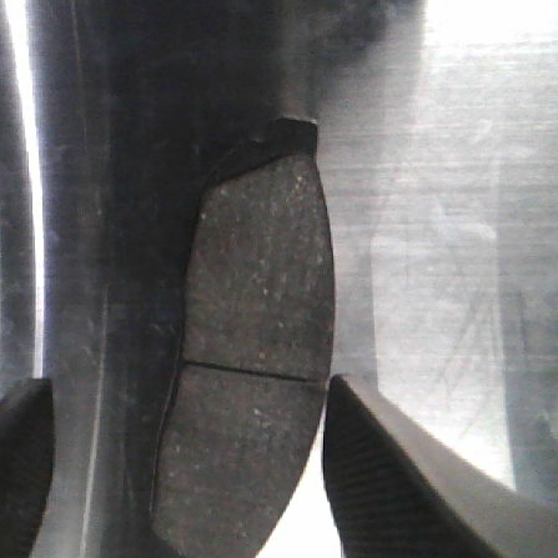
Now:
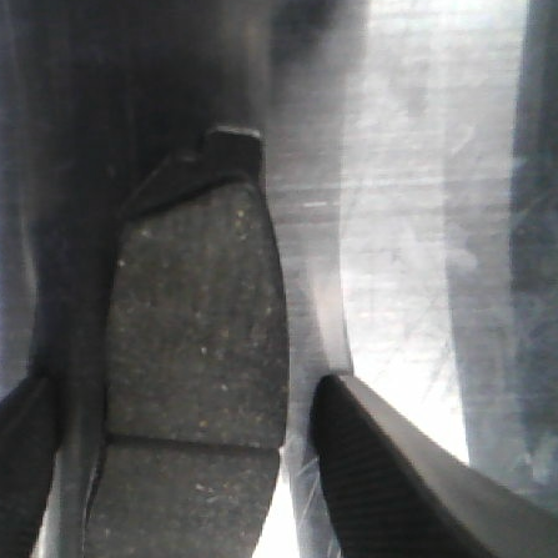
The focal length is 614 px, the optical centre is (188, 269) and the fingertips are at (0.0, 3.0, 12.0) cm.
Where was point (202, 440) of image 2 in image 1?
[260, 370]
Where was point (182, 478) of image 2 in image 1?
[243, 403]
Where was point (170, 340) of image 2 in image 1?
[238, 282]
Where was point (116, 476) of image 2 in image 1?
[188, 398]
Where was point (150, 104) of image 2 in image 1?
[228, 97]
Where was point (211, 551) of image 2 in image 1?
[264, 472]
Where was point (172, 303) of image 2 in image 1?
[242, 251]
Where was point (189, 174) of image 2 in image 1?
[259, 151]
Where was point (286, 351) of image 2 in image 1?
[333, 296]
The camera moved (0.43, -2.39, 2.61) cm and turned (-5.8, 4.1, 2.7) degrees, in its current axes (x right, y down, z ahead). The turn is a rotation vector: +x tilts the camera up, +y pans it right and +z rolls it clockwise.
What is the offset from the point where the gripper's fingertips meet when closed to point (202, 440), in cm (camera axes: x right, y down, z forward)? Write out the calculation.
Same point in image 1: (260, 370)
Lens distortion: small
Without the rotation = (260, 370) rotated by (5.8, -4.1, -2.7) degrees = (218, 304)
Shift in y = 304 - 440 = -136 px
Pixels from centre = 304 - 269 = 35 px
Depth = (focal length * move down - pixels from centre * move ahead) / shift = (614 * (-2.39) - 35 * 2.61) / (-136) = (-1467.46 - 91.35) / (-136) = -1558.81 / (-136) = 11.5 cm
Right of the camera = (x - centre x) * depth / focal length = (202 - 188) * 11.5 / 614 = 0.3 cm
Down from the camera = (y - centre y) * depth / focal length = (440 - 269) * 11.5 / 614 = 3.2 cm
From the fingertips = (right, down, depth) - fingertips = (0.3, 3.2, 11.5) - (0.0, 3.0, 12.0) = (0.3, 0.2, -0.5) cm
Would closing now pinch that exact spot? yes
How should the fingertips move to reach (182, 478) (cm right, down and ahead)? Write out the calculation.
Same point in image 1: (243, 403)
Lens distortion: small
Without the rotation = (243, 403) rotated by (5.8, -4.1, -2.7) degrees = (203, 337)
Shift in y = 337 - 478 = -141 px
Pixels from centre = 337 - 269 = 68 px
Depth = (focal length * move down - pixels from centre * move ahead) / shift = (614 * (-2.39) - 68 * 2.61) / (-141) = (-1467.46 - 177.48) / (-141) = -1644.94 / (-141) = 11.7 cm
Right of the camera = (x - centre x) * depth / focal length = (182 - 188) * 11.7 / 614 = -0.1 cm
Down from the camera = (y - centre y) * depth / focal length = (478 - 269) * 11.7 / 614 = 4.0 cm
From the fingertips = (right, down, depth) - fingertips = (-0.1, 4.0, 11.7) - (0.0, 3.0, 12.0) = (-0.1, 1.0, -0.3) cm
Would closing now pinch that exact spot? yes
